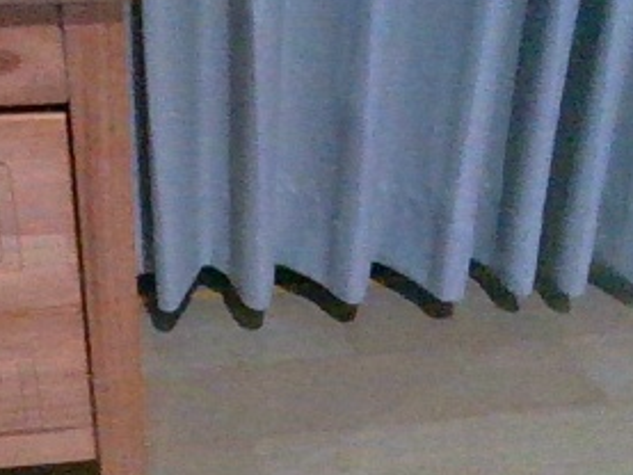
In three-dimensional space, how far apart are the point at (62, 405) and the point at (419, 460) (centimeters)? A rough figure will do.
Around 42 centimeters.

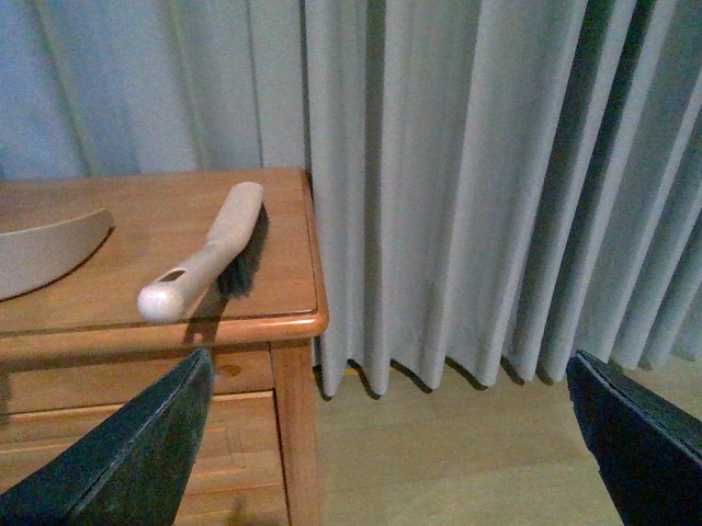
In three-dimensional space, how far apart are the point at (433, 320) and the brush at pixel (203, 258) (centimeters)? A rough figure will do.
Around 68 centimeters.

